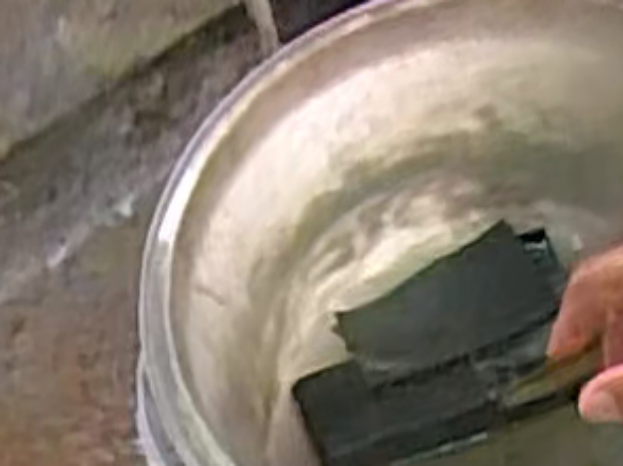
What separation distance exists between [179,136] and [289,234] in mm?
292

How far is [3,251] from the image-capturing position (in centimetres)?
94.8

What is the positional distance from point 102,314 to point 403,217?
24.8 cm

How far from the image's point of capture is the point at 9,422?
35.07 inches

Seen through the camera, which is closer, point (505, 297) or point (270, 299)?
point (270, 299)

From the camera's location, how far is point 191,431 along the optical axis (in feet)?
1.826

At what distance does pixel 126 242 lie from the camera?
3.145 feet

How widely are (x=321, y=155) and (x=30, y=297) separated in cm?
30.9

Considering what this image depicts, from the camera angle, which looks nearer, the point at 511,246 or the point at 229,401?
the point at 229,401

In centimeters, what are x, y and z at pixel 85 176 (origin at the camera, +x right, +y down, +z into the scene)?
(-14.7, -3.6, 97.6)

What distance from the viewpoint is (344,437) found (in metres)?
0.731

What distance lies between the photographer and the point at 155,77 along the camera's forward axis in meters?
1.005

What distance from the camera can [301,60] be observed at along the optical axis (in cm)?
64.0

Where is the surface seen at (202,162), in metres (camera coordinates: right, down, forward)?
(-0.045, -0.029, 0.618)

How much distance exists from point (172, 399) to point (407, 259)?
0.253 metres

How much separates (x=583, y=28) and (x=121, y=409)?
408mm

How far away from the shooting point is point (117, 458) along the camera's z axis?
2.872 ft

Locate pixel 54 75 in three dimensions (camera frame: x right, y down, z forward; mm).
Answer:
(-173, -106, 1010)

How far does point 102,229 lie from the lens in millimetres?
956

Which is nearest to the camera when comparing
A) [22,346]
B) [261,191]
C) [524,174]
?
[261,191]

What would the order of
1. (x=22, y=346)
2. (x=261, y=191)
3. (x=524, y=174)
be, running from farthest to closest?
(x=22, y=346), (x=524, y=174), (x=261, y=191)

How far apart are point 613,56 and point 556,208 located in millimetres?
145

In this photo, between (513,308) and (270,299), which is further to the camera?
(513,308)
